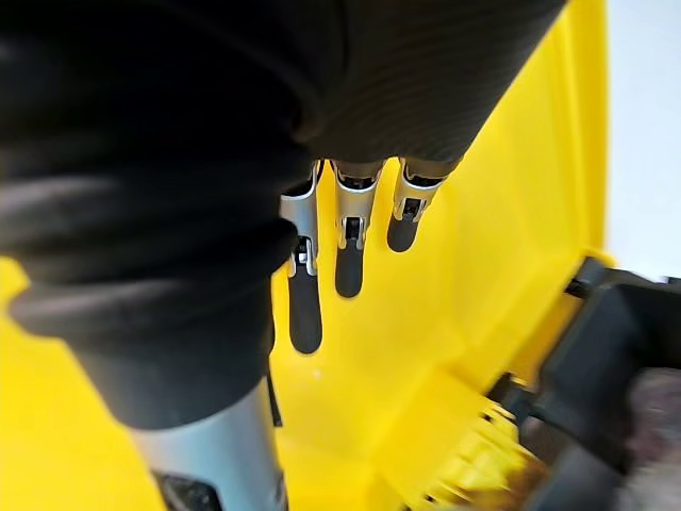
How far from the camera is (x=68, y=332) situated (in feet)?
0.16

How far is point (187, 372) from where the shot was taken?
0.05 meters

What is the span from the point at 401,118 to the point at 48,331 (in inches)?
2.98

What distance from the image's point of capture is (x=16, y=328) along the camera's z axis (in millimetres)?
138

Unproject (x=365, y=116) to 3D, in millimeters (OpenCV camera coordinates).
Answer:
(7, -33, 71)

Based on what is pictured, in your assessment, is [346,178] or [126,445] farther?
[126,445]

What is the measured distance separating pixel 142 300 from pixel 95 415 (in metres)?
0.16

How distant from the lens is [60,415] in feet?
0.52

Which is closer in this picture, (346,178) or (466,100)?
(466,100)

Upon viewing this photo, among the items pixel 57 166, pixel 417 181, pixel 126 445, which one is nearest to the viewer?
pixel 57 166

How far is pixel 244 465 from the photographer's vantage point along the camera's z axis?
61 mm

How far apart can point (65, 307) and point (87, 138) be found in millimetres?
25

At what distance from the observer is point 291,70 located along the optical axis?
0.05 meters

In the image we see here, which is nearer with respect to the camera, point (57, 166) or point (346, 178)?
point (57, 166)

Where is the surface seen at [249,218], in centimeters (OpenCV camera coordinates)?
(-1.4, -0.9, 5.5)

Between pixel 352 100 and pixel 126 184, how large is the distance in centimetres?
4.6

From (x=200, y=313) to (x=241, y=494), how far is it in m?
0.04

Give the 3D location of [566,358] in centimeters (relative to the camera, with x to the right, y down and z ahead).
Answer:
(17.8, 6.8, 24.4)

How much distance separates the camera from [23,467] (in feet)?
0.52

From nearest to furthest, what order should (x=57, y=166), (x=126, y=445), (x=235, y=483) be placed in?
1. (x=57, y=166)
2. (x=235, y=483)
3. (x=126, y=445)

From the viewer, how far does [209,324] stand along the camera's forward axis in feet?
0.17

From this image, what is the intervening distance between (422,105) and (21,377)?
0.648ft

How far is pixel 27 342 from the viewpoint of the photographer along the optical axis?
14.1 cm
